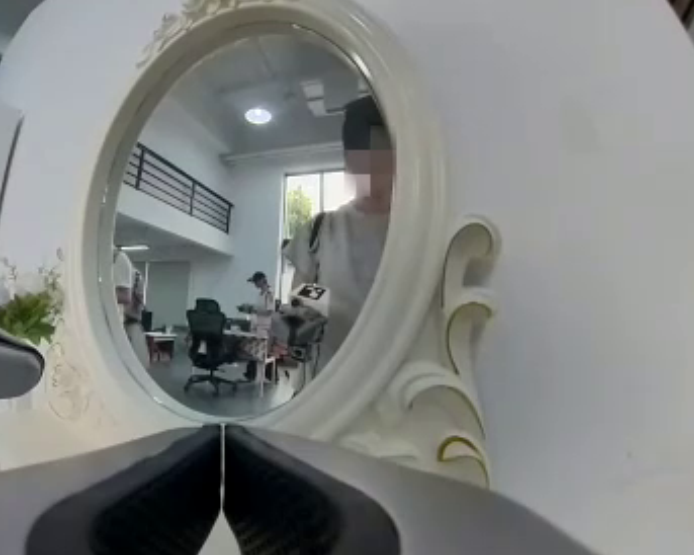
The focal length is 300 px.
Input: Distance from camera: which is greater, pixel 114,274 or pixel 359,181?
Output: pixel 114,274
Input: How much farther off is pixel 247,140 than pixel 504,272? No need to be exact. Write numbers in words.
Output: eleven centimetres
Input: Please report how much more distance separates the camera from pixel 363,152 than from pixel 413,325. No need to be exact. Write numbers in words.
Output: six centimetres
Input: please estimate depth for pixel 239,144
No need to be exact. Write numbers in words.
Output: thirty-eight centimetres
